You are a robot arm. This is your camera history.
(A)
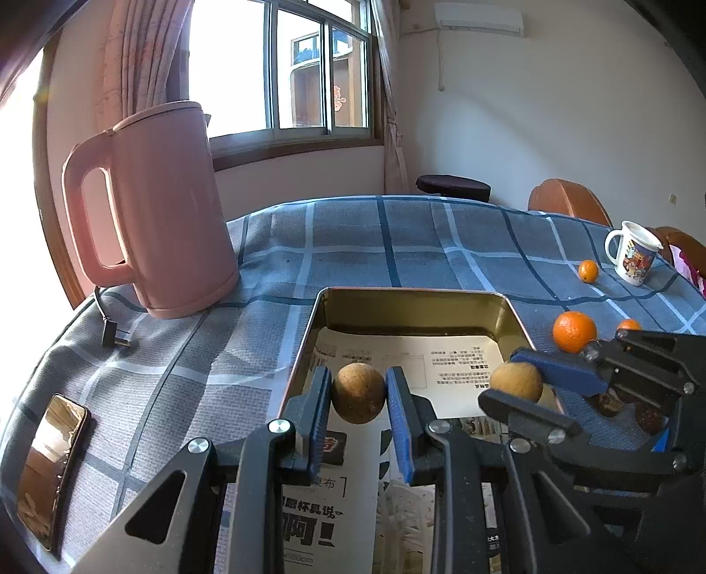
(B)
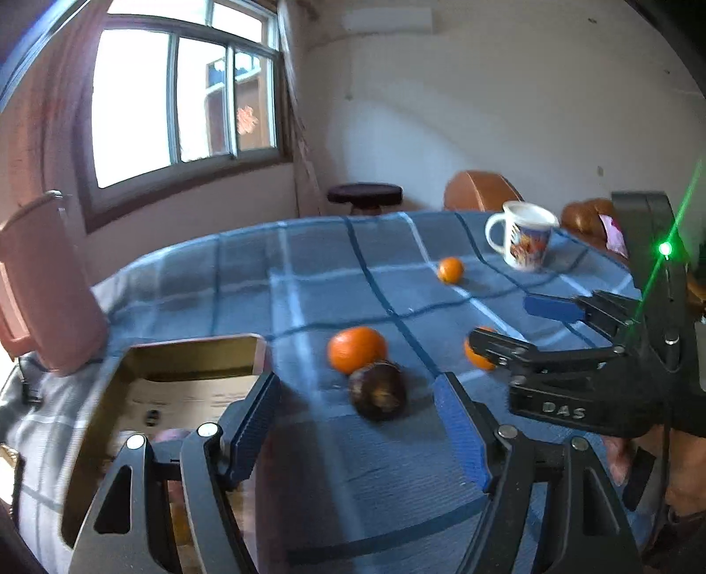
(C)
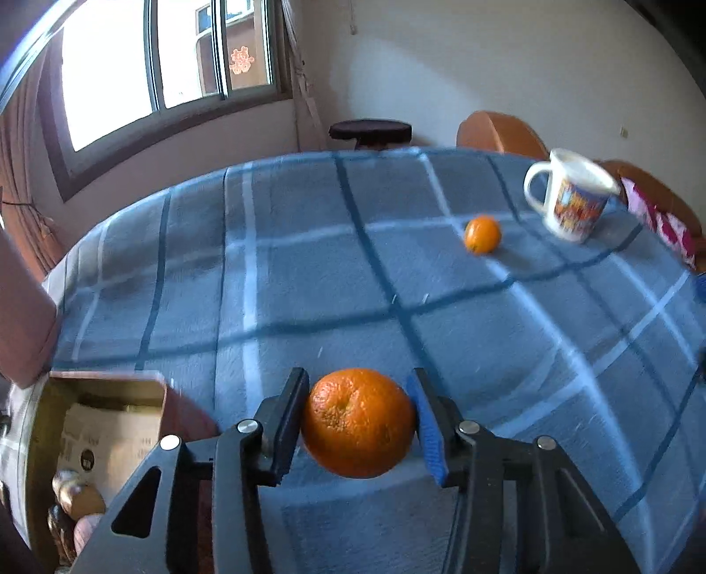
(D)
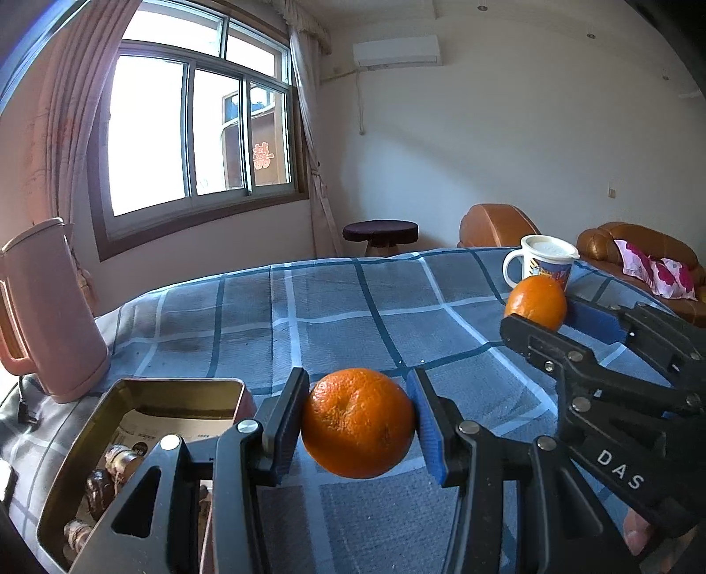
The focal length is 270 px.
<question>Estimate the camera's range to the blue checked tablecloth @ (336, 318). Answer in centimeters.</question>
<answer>34.3 cm</answer>
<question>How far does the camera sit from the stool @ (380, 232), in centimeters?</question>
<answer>201.9 cm</answer>
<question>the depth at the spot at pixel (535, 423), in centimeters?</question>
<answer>17.1 cm</answer>
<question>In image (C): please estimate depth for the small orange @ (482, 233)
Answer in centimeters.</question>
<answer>22.2 cm</answer>
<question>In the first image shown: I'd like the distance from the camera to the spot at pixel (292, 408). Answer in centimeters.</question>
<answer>9.0 cm</answer>
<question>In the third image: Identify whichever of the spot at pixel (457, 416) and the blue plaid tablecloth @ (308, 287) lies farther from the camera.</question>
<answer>The blue plaid tablecloth @ (308, 287)</answer>
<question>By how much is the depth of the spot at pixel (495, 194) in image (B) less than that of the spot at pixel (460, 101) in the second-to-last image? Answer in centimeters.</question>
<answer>48.3 cm</answer>
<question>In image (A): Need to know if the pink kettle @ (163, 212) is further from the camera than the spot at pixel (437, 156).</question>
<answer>No</answer>
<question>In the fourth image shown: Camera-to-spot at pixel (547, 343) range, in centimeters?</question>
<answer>9.5 cm</answer>
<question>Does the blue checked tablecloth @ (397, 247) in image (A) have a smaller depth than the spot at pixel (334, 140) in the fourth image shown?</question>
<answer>Yes</answer>
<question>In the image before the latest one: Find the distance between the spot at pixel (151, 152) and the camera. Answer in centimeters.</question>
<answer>79.6 cm</answer>
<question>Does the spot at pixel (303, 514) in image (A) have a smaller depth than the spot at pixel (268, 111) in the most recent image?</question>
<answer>Yes</answer>
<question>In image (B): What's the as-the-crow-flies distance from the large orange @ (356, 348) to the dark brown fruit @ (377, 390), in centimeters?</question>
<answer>3.9 cm</answer>
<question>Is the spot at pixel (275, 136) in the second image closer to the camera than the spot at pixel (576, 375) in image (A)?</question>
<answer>No</answer>
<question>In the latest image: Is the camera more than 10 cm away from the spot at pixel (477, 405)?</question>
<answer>Yes</answer>
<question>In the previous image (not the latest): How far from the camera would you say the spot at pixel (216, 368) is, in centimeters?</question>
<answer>15.9 cm</answer>
